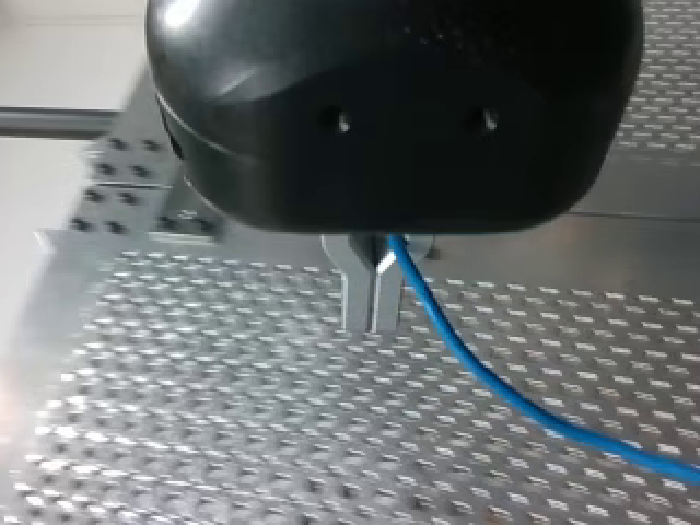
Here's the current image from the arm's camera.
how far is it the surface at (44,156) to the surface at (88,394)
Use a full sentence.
Going straight from the surface at (44,156) to the surface at (88,394) covers 135.3cm.
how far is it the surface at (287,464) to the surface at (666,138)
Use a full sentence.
Going straight from the surface at (287,464) to the surface at (666,138) covers 36.8cm.
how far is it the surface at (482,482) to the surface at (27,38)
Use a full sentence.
Going straight from the surface at (482,482) to the surface at (27,38) covers 198.8cm.
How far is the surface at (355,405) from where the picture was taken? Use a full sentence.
The distance between the lens and the surface at (355,405) is 40.3cm.
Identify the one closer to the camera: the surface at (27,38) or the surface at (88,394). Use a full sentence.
Depth-wise, of the surface at (27,38) and the surface at (88,394), the nearer is the surface at (88,394).
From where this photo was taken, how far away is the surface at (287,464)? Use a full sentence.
In this image, the depth of the surface at (287,464) is roughly 38.4cm.
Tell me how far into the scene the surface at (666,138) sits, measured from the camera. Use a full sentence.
In this image, the depth of the surface at (666,138) is roughly 51.3cm.
